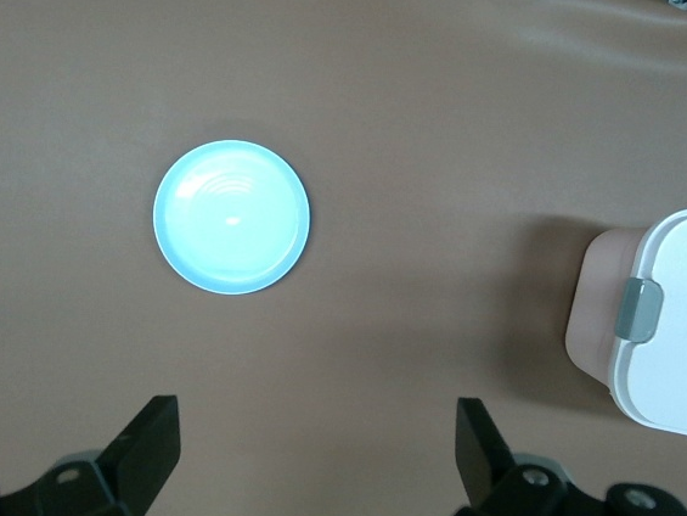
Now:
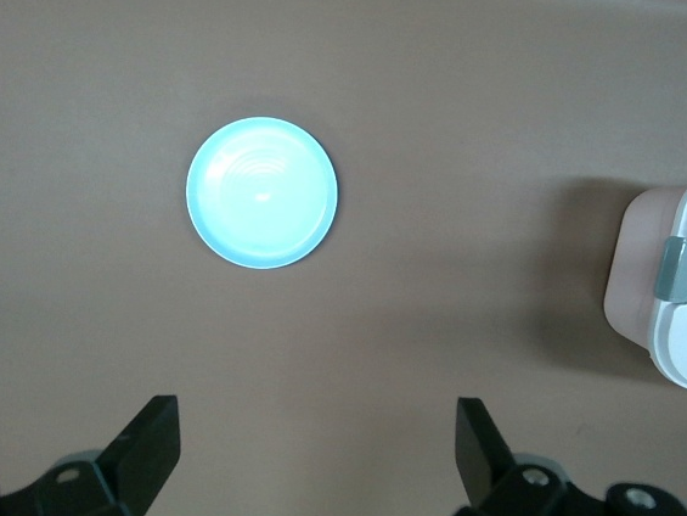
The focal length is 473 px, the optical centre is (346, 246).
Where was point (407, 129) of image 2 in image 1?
[381, 160]
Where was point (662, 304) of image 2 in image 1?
[622, 343]
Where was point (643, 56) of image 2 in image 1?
[605, 104]
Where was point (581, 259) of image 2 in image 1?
[545, 294]
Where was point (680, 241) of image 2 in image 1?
[639, 282]
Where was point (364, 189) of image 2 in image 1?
[336, 217]
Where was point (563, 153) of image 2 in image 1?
[530, 191]
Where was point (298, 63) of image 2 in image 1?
[275, 89]
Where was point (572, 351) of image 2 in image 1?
[534, 384]
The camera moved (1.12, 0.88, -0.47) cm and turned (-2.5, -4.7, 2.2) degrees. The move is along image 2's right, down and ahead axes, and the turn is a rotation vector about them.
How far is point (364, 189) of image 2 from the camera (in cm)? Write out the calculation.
Match in image 1: (336, 217)
Lens distortion: small
Corrected for the turn = (336, 217) rotated by (2.5, 4.7, -2.2) degrees = (373, 196)
Disparity in x = 373 − 364 = 9 px, too small to triangulate
Depth by eye ≈ 60.0 cm
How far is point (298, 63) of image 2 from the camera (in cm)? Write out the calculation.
Match in image 1: (275, 89)
Lens distortion: small
Corrected for the turn = (275, 89) rotated by (2.5, 4.7, -2.2) degrees = (307, 69)
Disparity in x = 307 − 298 = 9 px, too small to triangulate
Depth by eye ≈ 58.2 cm
